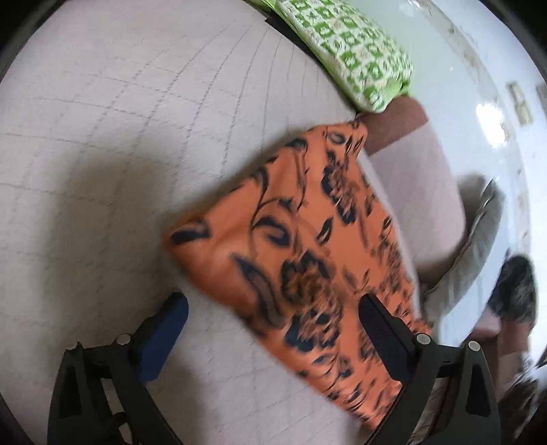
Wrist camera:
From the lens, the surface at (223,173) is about 15 cm away.
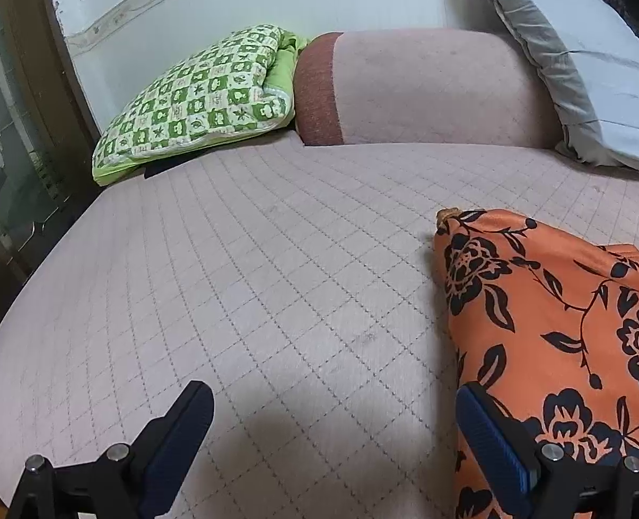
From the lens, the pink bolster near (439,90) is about 52 cm away.
